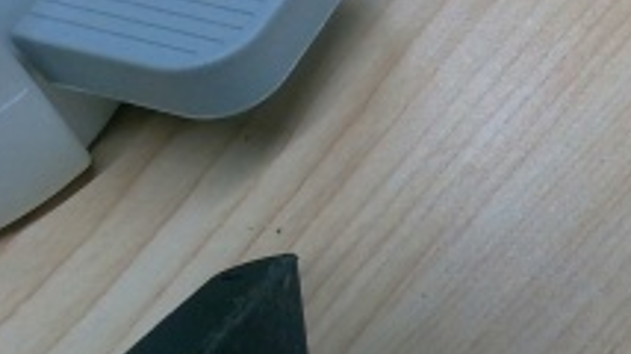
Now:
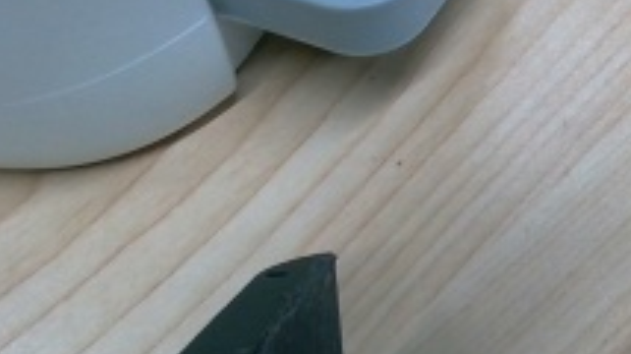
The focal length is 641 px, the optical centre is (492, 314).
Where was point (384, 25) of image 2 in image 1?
[231, 83]
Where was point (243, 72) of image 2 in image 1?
[100, 143]
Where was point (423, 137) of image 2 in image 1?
[305, 198]
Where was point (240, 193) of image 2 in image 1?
[98, 280]
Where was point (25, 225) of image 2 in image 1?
out of view
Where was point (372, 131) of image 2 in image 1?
[249, 196]
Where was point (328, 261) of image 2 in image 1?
on the gripper
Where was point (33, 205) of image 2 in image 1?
out of view
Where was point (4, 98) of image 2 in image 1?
out of view
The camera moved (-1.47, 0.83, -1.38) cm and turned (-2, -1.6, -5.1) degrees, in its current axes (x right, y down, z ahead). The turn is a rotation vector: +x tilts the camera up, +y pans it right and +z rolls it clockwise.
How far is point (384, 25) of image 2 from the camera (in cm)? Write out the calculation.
Match in image 1: (231, 83)
Lens distortion: small
Corrected for the turn = (231, 83) rotated by (2, 1.6, 5.1) degrees = (271, 38)
Shift in x = 271 - 384 = -113 px
Pixels from centre = 271 - 492 = -221 px
Depth = (focal length × move right - pixels from centre × move ahead) / shift = (641 × (-1.47) - (-221) × (-1.38)) / (-113) = (-942.27 - 304.98) / (-113) = -1247.25 / (-113) = 11.0 cm
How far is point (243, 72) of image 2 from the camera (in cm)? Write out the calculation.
Match in image 1: (100, 143)
Lens distortion: small
Corrected for the turn = (100, 143) rotated by (2, 1.6, 5.1) degrees = (138, 88)
Shift in x = 138 - 243 = -105 px
Pixels from centre = 138 - 492 = -354 px
Depth = (focal length × move right - pixels from centre × move ahead) / shift = (641 × (-1.47) - (-354) × (-1.38)) / (-105) = (-942.27 - 488.52) / (-105) = -1430.79 / (-105) = 13.6 cm
